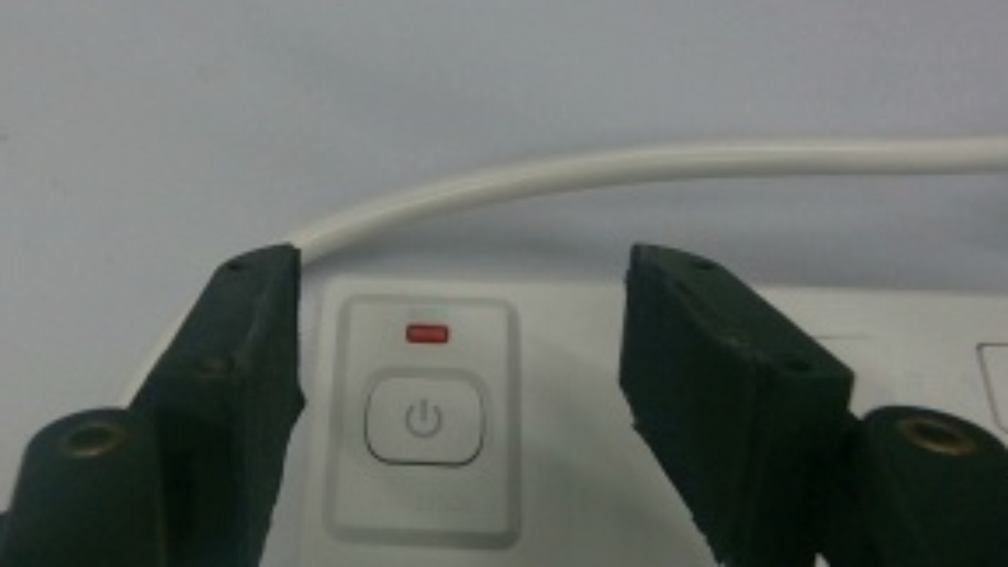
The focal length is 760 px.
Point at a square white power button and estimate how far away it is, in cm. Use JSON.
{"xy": [425, 418], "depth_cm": 11.7}
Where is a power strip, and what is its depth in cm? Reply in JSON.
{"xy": [505, 558], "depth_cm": 11.1}
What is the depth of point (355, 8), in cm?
18.4
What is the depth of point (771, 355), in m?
0.072
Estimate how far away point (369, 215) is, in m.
0.147
